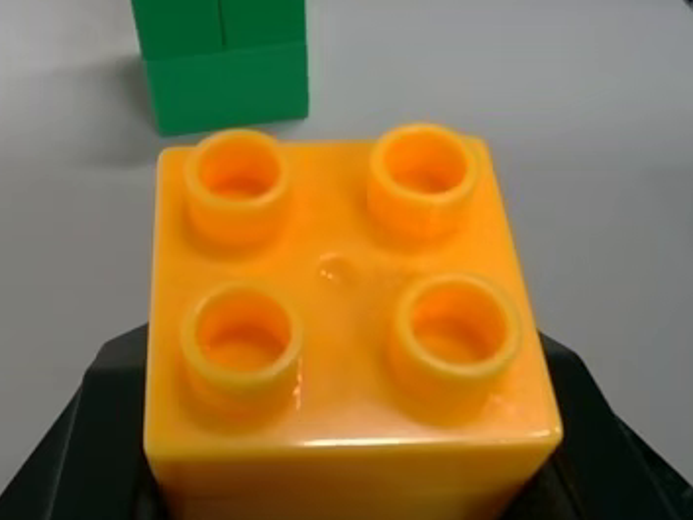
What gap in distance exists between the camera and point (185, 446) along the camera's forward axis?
0.203 ft

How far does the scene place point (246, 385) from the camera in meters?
0.06

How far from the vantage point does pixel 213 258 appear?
0.235ft

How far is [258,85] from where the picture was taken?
5.96 inches

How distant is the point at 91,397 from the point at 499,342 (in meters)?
0.04

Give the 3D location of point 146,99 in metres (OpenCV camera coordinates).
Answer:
(-0.042, -0.034, 0.162)

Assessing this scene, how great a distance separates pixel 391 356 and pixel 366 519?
1.7cm

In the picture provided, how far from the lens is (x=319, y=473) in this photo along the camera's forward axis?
6.5 centimetres

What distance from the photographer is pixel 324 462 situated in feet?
0.21

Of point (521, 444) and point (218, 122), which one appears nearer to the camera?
point (521, 444)

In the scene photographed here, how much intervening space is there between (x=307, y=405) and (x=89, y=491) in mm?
19

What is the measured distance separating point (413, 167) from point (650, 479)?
0.04 meters

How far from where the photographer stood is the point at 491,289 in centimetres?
6.6

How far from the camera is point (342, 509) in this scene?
71 mm

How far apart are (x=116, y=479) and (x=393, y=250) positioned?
32 millimetres

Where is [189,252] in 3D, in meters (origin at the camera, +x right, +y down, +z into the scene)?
(-0.015, -0.001, 0.072)

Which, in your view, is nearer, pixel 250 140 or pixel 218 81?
pixel 250 140

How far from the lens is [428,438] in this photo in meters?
0.06

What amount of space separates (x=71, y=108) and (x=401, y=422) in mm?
123

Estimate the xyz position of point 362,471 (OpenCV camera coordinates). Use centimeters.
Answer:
(0.1, 1.8, 6.6)

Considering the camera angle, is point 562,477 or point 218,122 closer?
point 562,477
